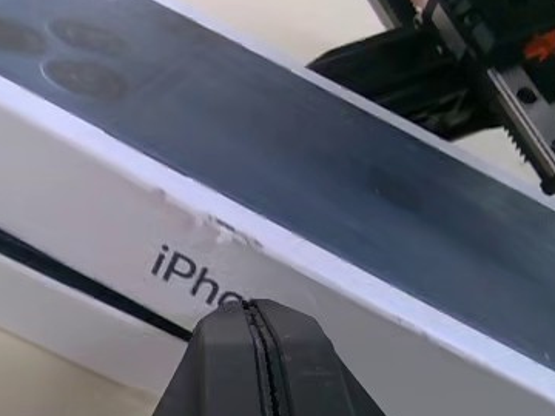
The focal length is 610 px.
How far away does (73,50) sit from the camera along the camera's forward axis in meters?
0.133

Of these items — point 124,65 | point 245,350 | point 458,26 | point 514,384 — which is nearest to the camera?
point 245,350

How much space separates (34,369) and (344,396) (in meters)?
0.090

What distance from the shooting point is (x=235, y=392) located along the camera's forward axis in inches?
2.63

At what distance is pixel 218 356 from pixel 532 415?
65mm

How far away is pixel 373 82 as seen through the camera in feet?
0.696

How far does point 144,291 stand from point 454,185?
0.324 feet

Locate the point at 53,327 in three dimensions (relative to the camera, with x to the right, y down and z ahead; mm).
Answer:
(-48, 26, 124)

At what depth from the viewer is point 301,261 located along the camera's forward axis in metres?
0.104

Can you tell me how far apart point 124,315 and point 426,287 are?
58mm

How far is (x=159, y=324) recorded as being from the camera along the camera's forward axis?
0.118 metres

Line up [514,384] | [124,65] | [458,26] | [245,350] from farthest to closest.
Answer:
[458,26] > [124,65] > [514,384] > [245,350]

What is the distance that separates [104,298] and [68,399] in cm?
3.0

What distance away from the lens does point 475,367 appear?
0.106 metres

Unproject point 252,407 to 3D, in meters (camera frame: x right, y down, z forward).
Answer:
(-0.003, 0.022, 0.065)

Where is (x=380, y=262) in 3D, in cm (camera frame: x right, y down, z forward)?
(1.9, 1.0, 11.7)

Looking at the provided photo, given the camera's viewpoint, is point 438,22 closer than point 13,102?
No

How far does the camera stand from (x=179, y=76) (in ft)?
0.486

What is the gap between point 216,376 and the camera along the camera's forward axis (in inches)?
2.73

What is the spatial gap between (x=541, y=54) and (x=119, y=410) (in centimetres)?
17.6

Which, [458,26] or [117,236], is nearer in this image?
[117,236]

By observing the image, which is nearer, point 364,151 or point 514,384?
point 514,384

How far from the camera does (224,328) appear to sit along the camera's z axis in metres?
0.081
